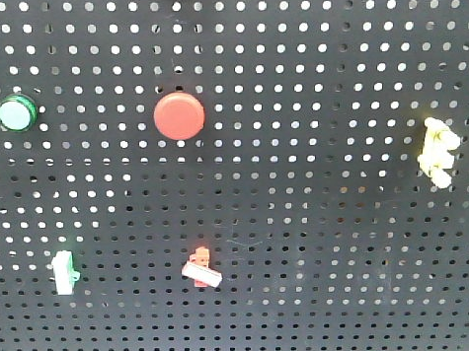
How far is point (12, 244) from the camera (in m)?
0.450
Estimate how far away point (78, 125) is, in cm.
39.5
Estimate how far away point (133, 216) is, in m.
0.435
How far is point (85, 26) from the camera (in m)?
0.362
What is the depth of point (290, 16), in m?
0.362
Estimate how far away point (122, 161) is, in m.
0.410
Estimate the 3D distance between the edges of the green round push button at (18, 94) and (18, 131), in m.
0.029
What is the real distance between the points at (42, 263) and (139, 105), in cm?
18.7
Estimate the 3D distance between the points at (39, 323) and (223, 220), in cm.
22.4
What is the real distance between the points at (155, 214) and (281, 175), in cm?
11.7
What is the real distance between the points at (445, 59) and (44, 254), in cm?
38.4
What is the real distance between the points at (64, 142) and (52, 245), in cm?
10.9
